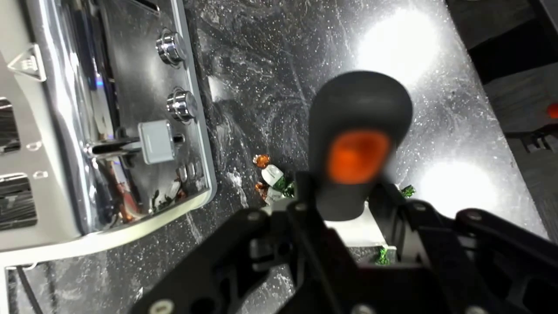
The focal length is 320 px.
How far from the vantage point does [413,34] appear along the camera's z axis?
33.6 centimetres

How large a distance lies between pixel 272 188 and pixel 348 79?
0.861 ft

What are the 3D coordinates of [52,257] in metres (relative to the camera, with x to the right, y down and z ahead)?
(-0.160, 0.070, 0.224)

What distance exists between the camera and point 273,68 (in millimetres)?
357

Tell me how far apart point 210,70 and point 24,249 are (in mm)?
239

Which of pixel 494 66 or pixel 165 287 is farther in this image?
pixel 494 66

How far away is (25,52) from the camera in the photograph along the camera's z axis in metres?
0.21

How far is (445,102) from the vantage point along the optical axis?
0.34 meters

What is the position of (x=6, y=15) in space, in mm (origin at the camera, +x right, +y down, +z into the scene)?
(-175, -91, 204)

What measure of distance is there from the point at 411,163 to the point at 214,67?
9.61 inches

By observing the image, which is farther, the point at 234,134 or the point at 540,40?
the point at 540,40

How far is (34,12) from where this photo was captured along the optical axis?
209 mm

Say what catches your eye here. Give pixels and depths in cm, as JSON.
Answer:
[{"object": "handle", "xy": [361, 104], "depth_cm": 11.2}]

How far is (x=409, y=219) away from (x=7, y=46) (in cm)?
25.9

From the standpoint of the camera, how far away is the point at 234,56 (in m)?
0.36

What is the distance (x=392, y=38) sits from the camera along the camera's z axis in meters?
0.34

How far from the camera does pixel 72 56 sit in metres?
0.22

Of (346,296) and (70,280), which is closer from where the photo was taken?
(346,296)
